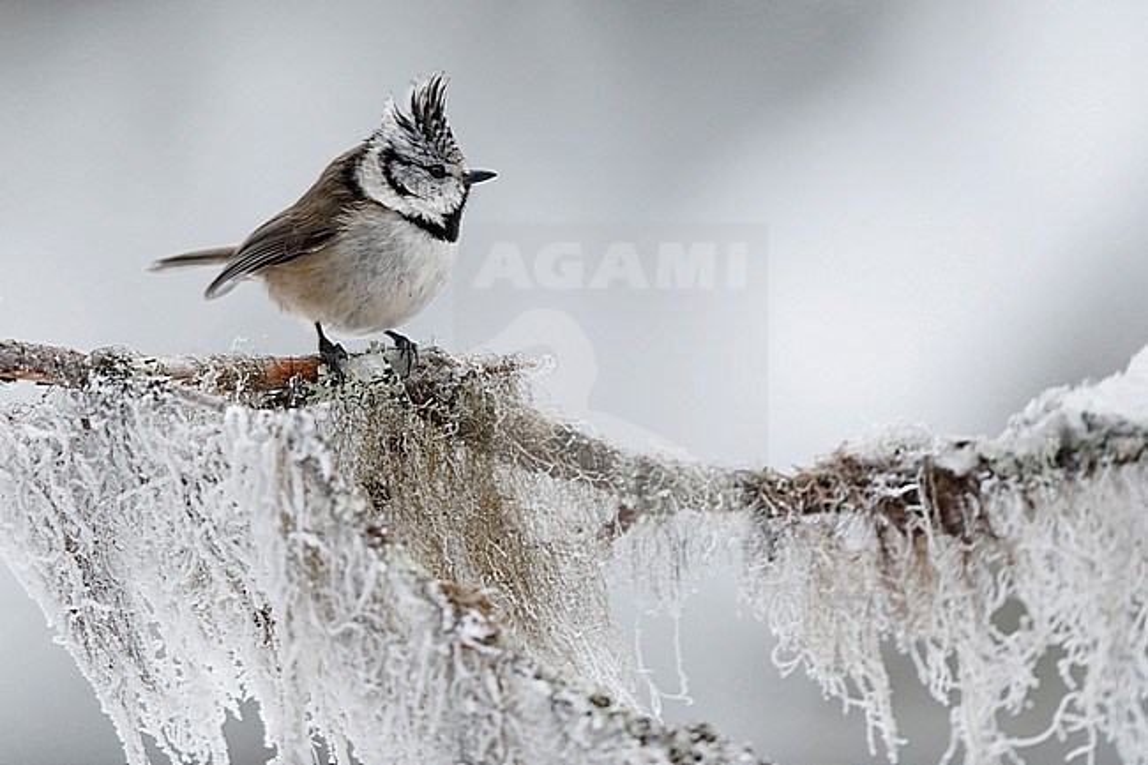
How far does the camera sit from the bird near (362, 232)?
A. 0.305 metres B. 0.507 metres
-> B
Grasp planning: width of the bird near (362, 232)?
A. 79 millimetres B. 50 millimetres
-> B
